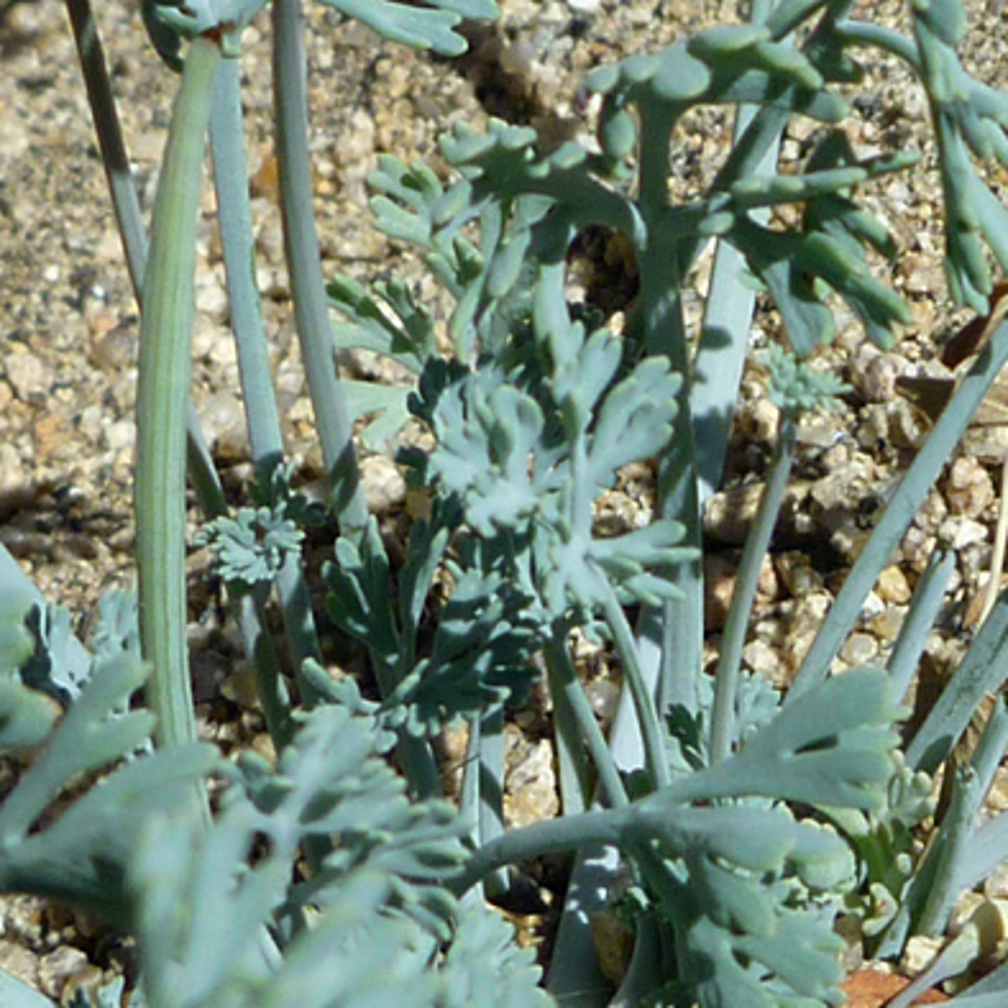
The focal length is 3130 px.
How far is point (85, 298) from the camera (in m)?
0.222
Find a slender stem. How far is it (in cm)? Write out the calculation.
Location: (172, 402)
Endpoints: (162, 745), (193, 39)
Size in the image = sqrt((193 - 162)**2 + (745 - 39)**2) = 707 px
Real size ~ 3.5 cm
Distance from the camera = focal length * real size / size in the image = 3130 * 3.5 / 707 = 15.5 cm
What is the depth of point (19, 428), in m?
0.214
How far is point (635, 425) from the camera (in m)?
0.150
